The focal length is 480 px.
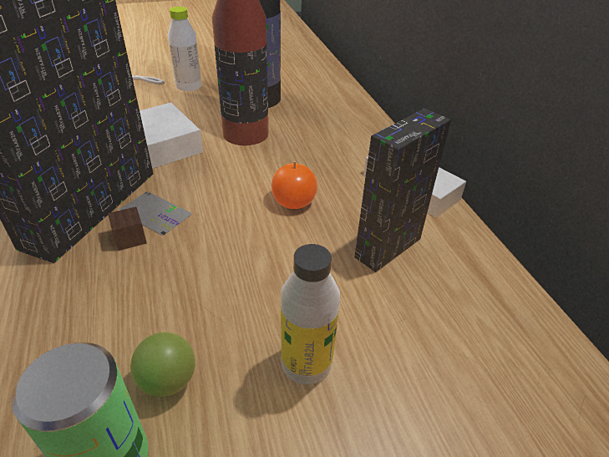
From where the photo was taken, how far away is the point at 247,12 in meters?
0.650

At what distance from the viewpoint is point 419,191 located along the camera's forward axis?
0.539 meters

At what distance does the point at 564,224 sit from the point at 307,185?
32.8 centimetres

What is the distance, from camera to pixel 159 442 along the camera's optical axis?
408mm

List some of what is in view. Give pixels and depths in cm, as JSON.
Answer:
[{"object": "can", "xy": [81, 416], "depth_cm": 30.0}, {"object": "bottle", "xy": [309, 316], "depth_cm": 38.7}, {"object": "box", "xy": [399, 186], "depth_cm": 49.8}, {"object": "ball", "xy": [162, 364], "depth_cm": 40.7}]

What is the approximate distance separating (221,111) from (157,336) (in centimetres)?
43.3

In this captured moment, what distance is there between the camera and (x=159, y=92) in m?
0.907

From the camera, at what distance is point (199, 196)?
66.9 cm

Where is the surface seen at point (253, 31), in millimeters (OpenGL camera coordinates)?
(-70, 271, -663)

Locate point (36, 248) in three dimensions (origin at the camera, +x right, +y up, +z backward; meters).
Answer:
(-0.312, -0.023, -0.556)

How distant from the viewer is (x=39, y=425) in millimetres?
294

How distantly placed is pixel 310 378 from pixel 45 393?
0.738 ft

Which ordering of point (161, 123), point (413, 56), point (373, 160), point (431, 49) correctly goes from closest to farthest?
point (373, 160) → point (161, 123) → point (431, 49) → point (413, 56)

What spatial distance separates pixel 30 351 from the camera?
0.473m

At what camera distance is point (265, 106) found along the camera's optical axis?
2.468ft

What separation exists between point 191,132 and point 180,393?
411mm

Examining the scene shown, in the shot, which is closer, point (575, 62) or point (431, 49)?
point (575, 62)

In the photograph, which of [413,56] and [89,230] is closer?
[89,230]
